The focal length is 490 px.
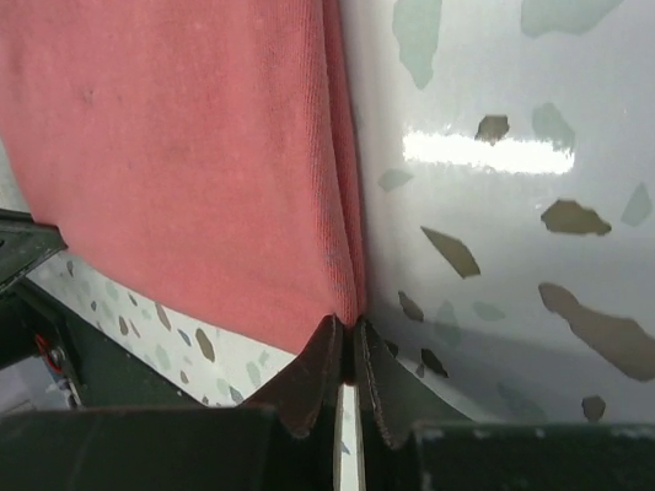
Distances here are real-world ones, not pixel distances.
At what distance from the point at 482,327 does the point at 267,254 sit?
76mm

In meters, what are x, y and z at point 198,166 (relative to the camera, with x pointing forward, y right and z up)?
(0.177, -0.046, 0.028)

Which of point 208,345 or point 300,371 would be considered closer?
point 300,371

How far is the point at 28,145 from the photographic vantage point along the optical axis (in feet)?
0.968

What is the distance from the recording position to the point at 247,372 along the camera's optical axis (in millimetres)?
224

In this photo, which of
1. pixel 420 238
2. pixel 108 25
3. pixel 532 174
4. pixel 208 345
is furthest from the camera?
pixel 208 345

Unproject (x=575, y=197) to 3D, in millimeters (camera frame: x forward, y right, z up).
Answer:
(94, 50, 10)

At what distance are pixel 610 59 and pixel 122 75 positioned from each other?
6.85 inches

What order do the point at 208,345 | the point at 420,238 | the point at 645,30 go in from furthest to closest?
the point at 208,345, the point at 420,238, the point at 645,30

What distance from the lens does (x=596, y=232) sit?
0.094 m

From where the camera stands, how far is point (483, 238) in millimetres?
113

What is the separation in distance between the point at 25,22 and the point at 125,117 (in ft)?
0.298

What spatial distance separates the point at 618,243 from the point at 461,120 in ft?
0.136

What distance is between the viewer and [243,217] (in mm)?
166

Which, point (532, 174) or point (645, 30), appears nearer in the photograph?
point (645, 30)

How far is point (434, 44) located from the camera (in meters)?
0.105

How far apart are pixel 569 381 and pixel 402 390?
0.164 ft

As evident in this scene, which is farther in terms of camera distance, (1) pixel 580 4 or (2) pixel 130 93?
(2) pixel 130 93

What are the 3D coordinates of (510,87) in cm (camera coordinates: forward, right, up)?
(9.6, 3.7, 3.2)

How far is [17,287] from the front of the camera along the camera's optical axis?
0.481 meters

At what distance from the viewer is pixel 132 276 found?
0.256 m

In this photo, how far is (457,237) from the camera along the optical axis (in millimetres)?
117

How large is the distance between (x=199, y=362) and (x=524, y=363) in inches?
7.44
